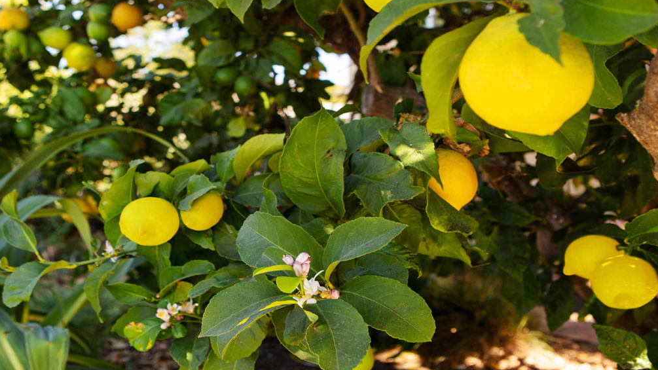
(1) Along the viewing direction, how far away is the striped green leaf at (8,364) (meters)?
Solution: 0.842 m
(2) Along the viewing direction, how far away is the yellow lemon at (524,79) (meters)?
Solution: 0.385 m
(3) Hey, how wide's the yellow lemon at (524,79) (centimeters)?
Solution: 7.1 cm
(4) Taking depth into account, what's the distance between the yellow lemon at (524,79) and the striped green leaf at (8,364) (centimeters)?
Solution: 70.1 cm
